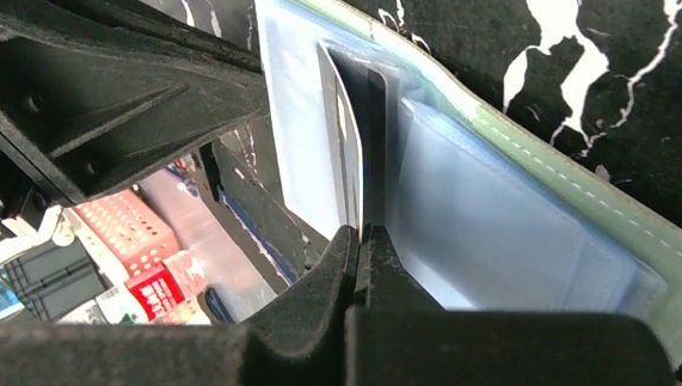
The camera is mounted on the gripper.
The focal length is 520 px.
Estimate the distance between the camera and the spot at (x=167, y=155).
20 centimetres

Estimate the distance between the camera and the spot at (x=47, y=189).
19 centimetres

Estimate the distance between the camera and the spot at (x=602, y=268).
10 centimetres

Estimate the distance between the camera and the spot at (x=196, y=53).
18 centimetres

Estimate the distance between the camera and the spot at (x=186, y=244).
71 centimetres

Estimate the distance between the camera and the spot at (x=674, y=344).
10 centimetres

